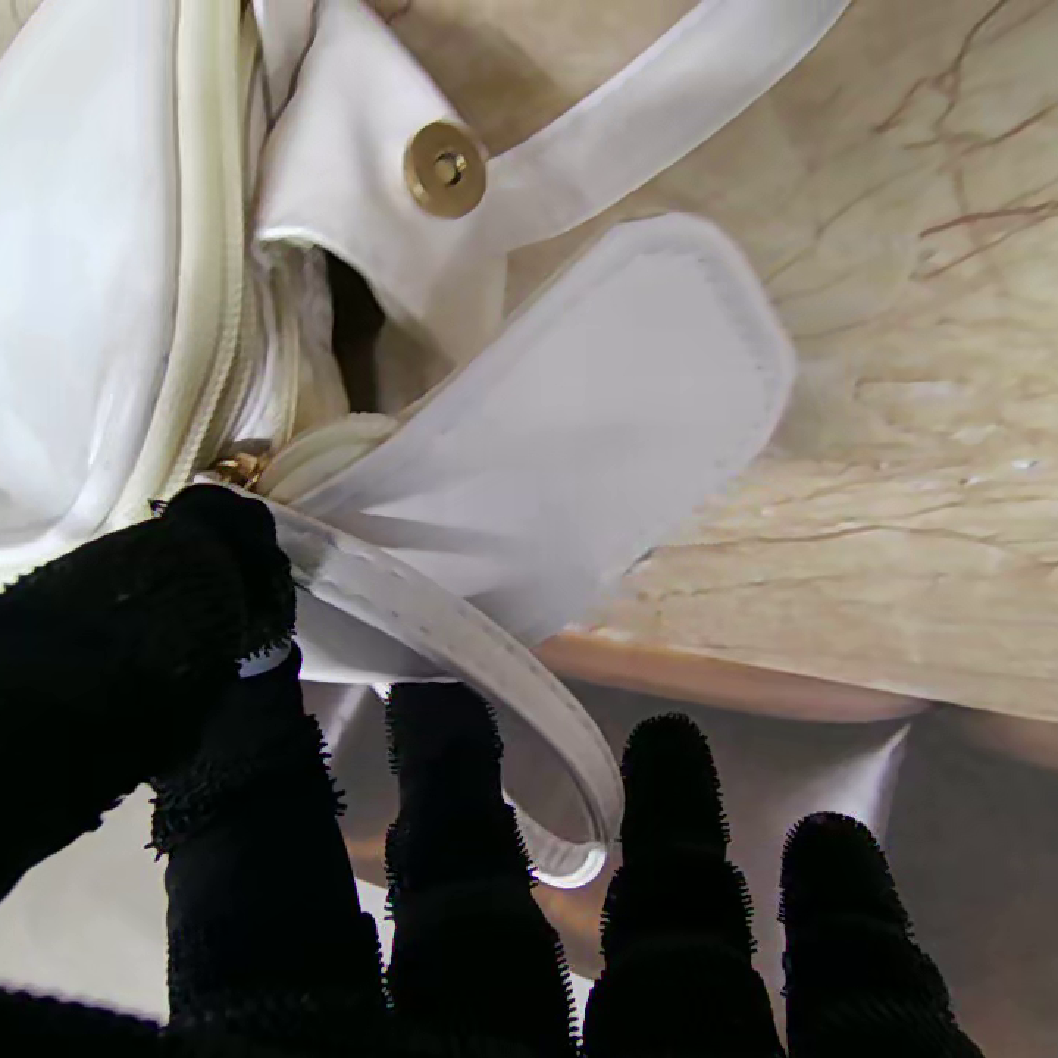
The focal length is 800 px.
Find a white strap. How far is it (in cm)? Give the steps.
Position in the image: (686, 68)
Edges: (629, 66), (691, 150)
Size in pixels = √((691 - 629)² + (150 - 66)²) = 104 px
Physical size ≈ 2.1 cm
Distance = focal length × physical size / size in pixels = 800 × 2.1 / 104 = 16.2 cm
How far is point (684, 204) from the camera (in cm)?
18.7
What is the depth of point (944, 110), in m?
0.147
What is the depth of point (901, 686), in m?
0.471
